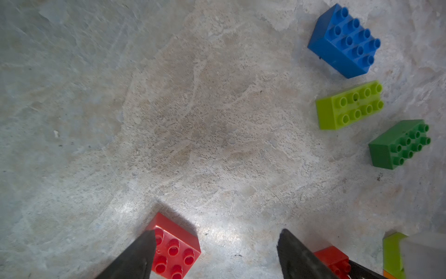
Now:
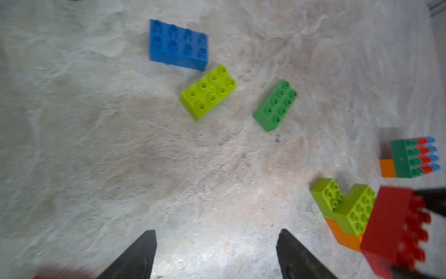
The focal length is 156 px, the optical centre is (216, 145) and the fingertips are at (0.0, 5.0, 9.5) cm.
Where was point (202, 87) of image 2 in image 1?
[354, 99]
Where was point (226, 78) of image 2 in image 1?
[377, 99]
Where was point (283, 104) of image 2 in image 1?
[411, 147]
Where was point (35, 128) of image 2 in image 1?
[195, 79]
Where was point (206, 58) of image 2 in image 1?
[368, 69]
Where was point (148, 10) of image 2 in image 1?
out of view
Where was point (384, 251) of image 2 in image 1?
out of view
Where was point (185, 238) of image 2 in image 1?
[270, 233]
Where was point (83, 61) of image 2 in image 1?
[252, 25]
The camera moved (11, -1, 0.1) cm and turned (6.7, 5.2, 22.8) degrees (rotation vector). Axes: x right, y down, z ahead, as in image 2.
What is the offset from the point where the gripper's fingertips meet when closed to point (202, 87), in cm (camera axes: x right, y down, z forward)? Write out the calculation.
Same point in image 1: (354, 99)
Lens distortion: small
With the camera's turn undone = (354, 99) rotated by (-6.7, -5.2, -22.8) degrees = (304, 78)
Parallax in x = 304 - 202 = 102 px
Pixels from centre = 304 - 216 = 88 px
Depth = (focal length * move right - pixels from centre * move ahead) / parallax = (156 * 11 - 88 * 0.1) / 102 = (1716 - 8.8) / 102 = 1707.2 / 102 = 16.7 cm
Right of the camera: about -1.5 cm
Down from the camera: about -5.9 cm
Offset = (right, down, depth) - fingertips = (-1.5, -5.9, 16.7) - (0.0, 5.0, 9.5) = (-1.5, -10.9, 7.2) cm
Between the fingers? no
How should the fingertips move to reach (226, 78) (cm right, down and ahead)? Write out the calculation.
Same point in image 1: (377, 99)
Lens distortion: small
With the camera's turn undone = (377, 99) rotated by (-6.7, -5.2, -22.8) degrees = (322, 72)
Parallax in x = 322 - 226 = 96 px
Pixels from centre = 322 - 216 = 106 px
Depth = (focal length * move right - pixels from centre * move ahead) / parallax = (156 * 11 - 106 * 0.1) / 96 = (1716 - 10.6) / 96 = 1705.4 / 96 = 17.8 cm
Right of the camera: about 1.1 cm
Down from the camera: about -7.2 cm
Offset = (right, down, depth) - fingertips = (1.1, -7.2, 17.8) - (0.0, 5.0, 9.5) = (1.1, -12.2, 8.3) cm
Between the fingers? no
